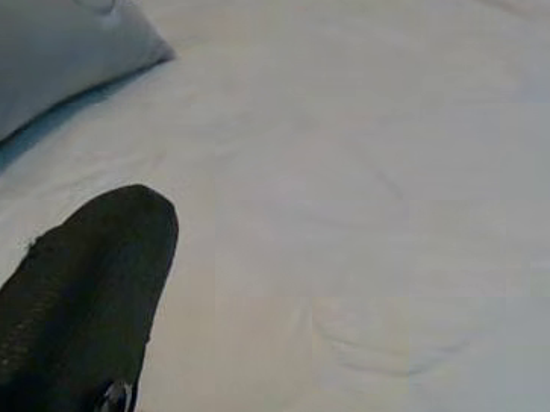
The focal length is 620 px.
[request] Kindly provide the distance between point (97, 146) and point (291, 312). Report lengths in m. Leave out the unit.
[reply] 0.243
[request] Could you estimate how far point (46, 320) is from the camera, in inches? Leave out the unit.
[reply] 2.6
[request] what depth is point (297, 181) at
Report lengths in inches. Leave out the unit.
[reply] 16.8
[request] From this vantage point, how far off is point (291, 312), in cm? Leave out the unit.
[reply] 33.6
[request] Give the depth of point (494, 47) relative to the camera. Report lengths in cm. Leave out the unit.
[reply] 56.1
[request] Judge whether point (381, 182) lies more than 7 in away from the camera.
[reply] yes
